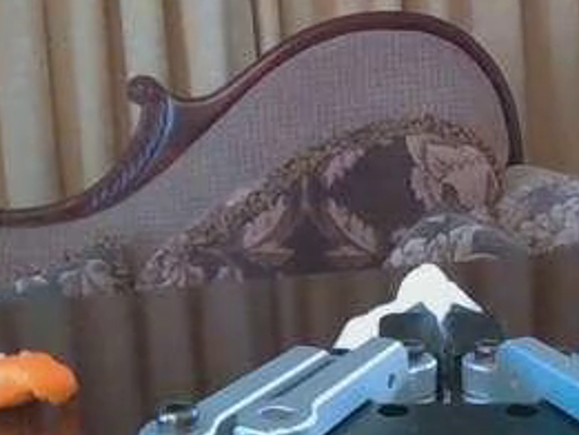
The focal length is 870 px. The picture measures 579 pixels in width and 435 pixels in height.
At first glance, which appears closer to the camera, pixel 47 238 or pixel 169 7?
pixel 47 238

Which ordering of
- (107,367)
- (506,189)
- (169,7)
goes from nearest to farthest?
(107,367) < (506,189) < (169,7)

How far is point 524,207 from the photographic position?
1525 millimetres

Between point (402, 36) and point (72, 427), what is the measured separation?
4.929 feet

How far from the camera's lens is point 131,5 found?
2325 mm

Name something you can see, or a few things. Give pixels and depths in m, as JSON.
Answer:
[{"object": "orange scrap", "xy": [16, 380], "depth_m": 0.499}]

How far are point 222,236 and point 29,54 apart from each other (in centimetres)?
101.8

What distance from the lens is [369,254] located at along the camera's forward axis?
1606 mm

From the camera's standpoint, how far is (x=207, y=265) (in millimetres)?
1631

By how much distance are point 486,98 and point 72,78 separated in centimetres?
114.3

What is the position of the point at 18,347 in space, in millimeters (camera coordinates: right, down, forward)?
(-175, 83, 607)

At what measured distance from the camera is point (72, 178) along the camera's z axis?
2.433 meters

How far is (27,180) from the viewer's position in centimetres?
242.2

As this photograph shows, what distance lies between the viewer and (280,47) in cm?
188.3

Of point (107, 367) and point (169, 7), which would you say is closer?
point (107, 367)

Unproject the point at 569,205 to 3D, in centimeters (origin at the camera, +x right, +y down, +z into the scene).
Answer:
(47.0, -2.0, 142.2)

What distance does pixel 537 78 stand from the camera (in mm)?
2417

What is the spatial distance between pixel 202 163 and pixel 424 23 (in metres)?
0.568
